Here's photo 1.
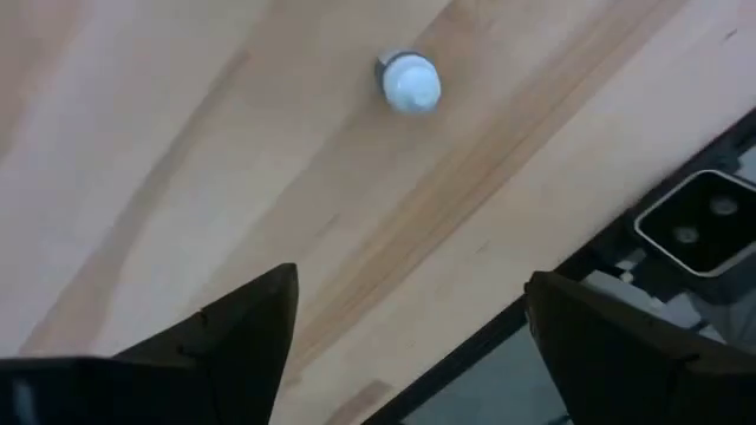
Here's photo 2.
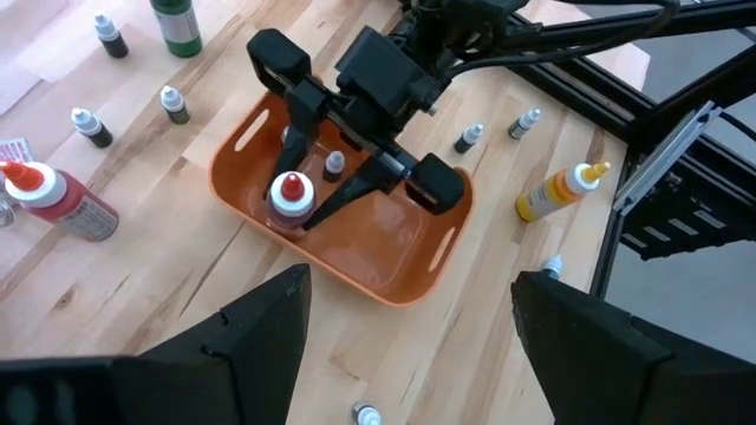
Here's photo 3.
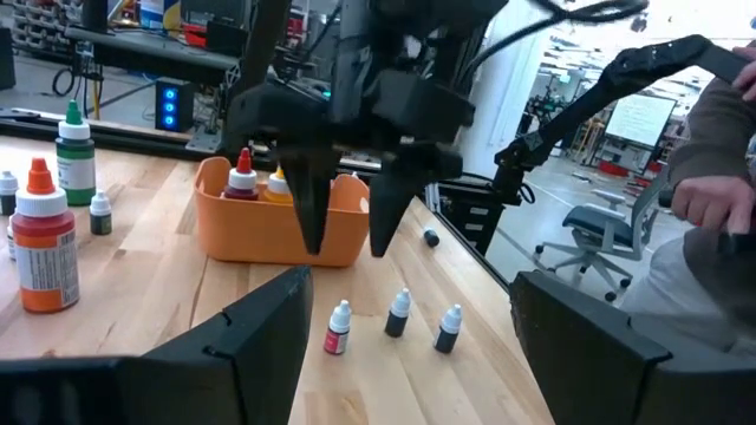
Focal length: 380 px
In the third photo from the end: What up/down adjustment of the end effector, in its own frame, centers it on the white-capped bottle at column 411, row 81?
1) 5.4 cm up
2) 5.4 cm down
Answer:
1)
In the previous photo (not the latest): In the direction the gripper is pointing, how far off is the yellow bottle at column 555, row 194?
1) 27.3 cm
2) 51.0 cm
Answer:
1)
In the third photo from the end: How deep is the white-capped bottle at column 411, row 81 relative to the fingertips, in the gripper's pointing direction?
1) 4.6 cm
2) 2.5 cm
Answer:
2)
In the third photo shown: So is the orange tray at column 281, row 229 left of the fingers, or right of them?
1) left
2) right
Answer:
1)
